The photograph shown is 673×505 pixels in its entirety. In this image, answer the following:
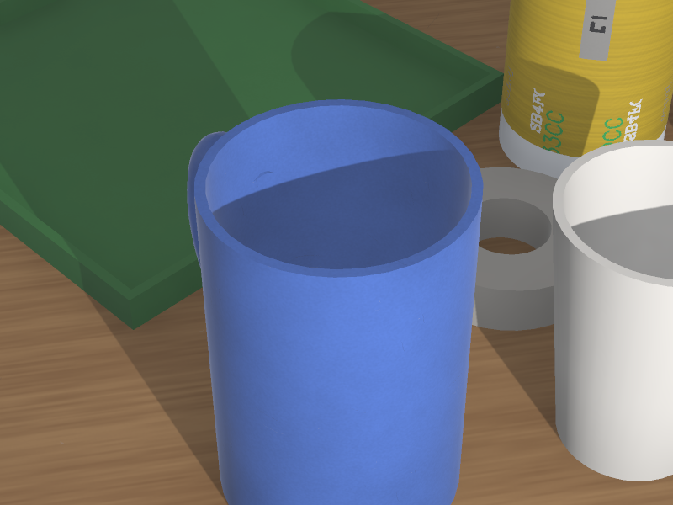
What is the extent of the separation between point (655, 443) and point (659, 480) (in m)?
0.021

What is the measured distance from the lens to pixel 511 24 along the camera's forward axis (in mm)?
528

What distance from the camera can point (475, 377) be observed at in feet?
1.523

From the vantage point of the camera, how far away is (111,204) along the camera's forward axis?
1.743ft

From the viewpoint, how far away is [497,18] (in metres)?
0.640

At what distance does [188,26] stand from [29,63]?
0.075 meters

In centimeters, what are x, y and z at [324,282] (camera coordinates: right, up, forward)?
(-0.3, -0.7, 33.4)

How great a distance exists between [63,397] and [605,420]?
179 mm

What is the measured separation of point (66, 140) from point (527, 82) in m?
0.190

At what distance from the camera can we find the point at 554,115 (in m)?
0.525

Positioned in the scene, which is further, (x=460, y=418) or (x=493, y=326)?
(x=493, y=326)

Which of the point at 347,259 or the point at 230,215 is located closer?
the point at 230,215

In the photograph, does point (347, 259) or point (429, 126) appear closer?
point (429, 126)

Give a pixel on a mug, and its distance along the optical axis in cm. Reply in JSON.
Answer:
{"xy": [337, 341], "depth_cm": 34.6}

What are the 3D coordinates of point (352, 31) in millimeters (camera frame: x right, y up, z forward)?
(8, 101, 627)

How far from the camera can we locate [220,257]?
13.68 inches

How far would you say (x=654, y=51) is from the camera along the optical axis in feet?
1.662

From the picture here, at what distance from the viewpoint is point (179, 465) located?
0.435 m
